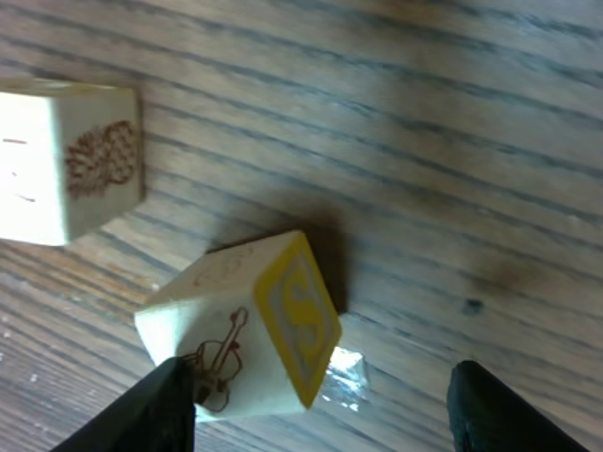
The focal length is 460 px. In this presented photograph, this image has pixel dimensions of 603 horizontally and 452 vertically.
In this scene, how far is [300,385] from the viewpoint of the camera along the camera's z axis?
90 millimetres

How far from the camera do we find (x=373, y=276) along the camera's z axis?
11.7 centimetres

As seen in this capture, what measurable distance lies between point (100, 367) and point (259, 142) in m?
0.090

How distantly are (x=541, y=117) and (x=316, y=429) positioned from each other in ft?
0.344

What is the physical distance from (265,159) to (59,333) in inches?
3.48

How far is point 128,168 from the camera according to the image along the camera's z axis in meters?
0.115

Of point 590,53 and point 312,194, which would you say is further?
point 312,194

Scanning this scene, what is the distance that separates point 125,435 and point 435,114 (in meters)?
0.084

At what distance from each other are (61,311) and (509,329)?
128 mm

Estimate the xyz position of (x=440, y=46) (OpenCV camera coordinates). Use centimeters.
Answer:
(3.0, -3.8, 9.6)

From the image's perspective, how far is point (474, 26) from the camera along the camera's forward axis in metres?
0.093

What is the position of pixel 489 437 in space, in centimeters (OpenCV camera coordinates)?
(3.0, 3.4, 7.2)

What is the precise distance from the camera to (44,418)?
0.529ft

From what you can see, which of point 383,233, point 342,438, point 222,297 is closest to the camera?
point 222,297

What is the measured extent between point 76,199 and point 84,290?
5.0 centimetres

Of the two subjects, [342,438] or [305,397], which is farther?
[342,438]

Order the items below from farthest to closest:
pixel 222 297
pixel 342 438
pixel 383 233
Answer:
1. pixel 342 438
2. pixel 383 233
3. pixel 222 297

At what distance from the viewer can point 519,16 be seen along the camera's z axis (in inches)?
3.55

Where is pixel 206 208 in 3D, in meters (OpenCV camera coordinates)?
(-0.024, -0.005, 0.121)

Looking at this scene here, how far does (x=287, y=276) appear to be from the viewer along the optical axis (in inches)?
3.98

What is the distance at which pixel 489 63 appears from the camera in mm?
94

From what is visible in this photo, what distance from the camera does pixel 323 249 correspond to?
11.7 centimetres

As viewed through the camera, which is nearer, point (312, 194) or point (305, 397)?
point (305, 397)
